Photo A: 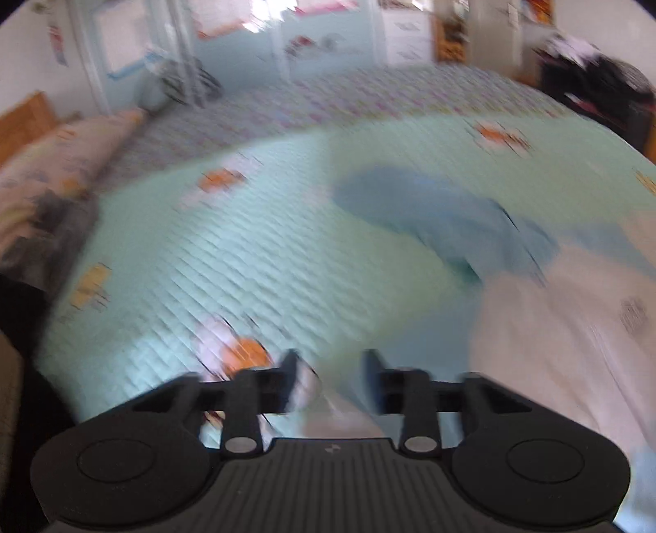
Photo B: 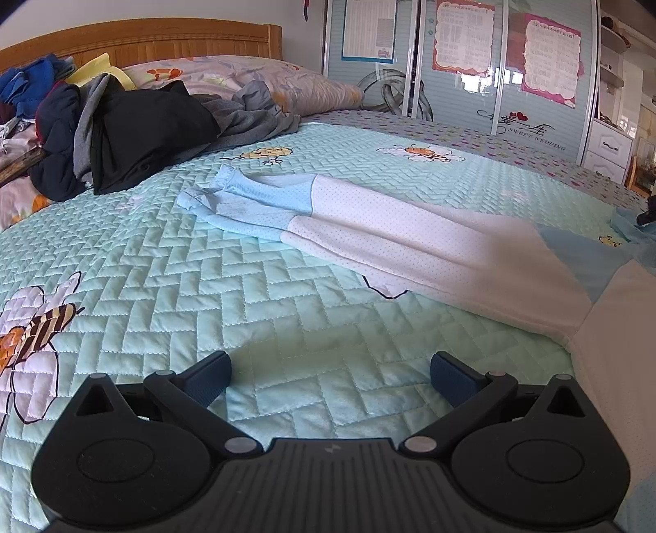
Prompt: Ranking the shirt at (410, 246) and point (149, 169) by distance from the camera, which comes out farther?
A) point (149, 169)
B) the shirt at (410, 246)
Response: A

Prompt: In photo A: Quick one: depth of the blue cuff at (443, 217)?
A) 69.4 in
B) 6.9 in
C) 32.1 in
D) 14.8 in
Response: D

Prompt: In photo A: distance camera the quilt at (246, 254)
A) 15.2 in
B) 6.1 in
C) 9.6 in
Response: A

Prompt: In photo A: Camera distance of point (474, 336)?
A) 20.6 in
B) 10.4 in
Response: B

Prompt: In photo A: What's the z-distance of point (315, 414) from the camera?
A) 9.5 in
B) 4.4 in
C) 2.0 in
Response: A

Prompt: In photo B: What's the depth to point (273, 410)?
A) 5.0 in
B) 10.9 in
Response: A

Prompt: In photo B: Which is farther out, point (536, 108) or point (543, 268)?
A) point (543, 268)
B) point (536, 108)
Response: B

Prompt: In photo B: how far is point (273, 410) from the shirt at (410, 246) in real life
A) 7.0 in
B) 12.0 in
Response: A

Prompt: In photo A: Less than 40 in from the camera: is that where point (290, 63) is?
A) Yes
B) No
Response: B

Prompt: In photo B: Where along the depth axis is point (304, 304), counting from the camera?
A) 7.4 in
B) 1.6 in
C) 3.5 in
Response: A

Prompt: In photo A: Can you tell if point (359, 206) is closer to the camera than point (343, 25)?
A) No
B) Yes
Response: B

